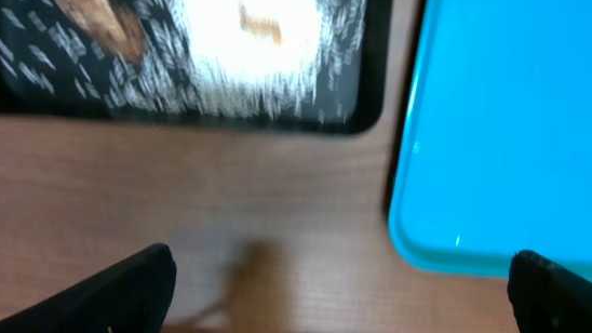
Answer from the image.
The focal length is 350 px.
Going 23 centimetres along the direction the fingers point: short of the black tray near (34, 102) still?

No

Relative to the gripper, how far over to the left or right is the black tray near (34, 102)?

21.3 centimetres to the left

